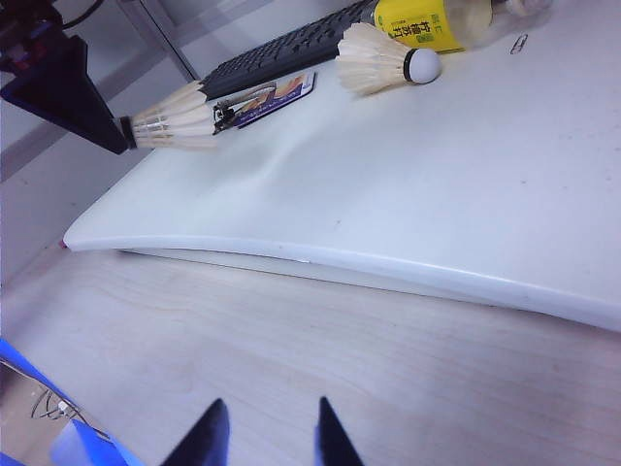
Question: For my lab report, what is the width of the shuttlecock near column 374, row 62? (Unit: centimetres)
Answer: 4.6 cm.

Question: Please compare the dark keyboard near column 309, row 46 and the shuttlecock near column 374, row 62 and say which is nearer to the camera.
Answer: The shuttlecock.

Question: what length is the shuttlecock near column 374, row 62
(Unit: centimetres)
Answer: 8.0 cm.

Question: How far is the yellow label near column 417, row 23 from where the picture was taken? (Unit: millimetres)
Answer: 384 mm.

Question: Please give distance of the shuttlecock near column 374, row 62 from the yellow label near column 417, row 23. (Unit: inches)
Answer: 2.0 in.

